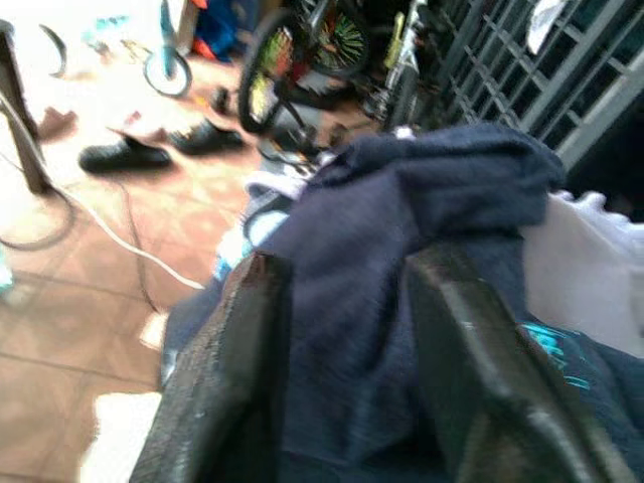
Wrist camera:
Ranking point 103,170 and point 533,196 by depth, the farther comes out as point 103,170.
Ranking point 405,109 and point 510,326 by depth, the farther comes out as point 405,109.
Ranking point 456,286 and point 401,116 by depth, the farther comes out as point 401,116.
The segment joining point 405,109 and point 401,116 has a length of 24 mm.
